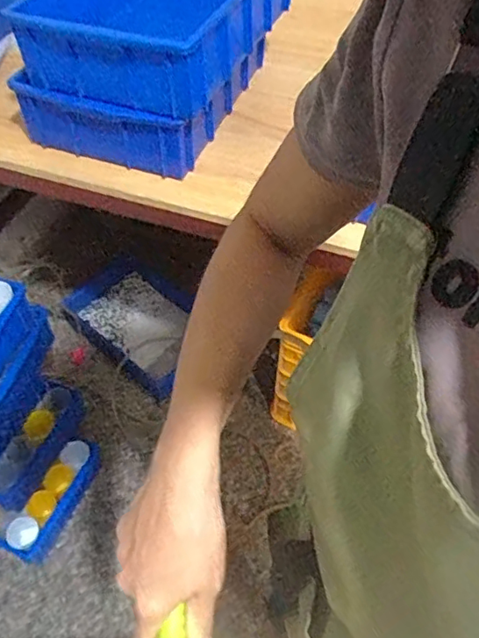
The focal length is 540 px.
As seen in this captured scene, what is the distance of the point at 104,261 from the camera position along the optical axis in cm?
156.0

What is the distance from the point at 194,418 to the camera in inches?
14.59

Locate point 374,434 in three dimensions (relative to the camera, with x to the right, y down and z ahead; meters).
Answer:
(0.067, 0.057, 0.270)

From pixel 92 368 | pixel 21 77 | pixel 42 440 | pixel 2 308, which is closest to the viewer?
pixel 21 77

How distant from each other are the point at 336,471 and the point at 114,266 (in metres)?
1.357

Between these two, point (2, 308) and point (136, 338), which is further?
point (136, 338)

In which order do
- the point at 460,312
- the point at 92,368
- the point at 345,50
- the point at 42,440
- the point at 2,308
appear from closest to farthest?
the point at 460,312 < the point at 345,50 < the point at 2,308 < the point at 42,440 < the point at 92,368

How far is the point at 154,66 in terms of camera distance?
27.18 inches

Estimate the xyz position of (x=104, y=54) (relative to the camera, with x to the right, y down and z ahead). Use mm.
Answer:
(-166, -326, 670)

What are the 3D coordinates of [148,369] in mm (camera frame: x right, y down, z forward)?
(-246, 136, 1484)

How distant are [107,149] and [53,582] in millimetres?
913

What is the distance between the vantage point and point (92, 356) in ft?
4.816

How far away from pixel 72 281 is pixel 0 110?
2.163ft

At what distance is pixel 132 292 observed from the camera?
5.249 feet

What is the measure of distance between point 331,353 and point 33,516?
110.1 centimetres

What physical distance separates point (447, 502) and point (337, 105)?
8.17 inches

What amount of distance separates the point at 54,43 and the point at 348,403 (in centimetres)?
62.7

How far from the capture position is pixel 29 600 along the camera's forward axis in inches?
45.33

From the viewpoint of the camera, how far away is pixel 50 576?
117.8 cm

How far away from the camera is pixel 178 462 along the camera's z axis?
1.182 feet

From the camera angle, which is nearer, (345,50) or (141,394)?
(345,50)

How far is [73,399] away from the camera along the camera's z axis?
1321 mm
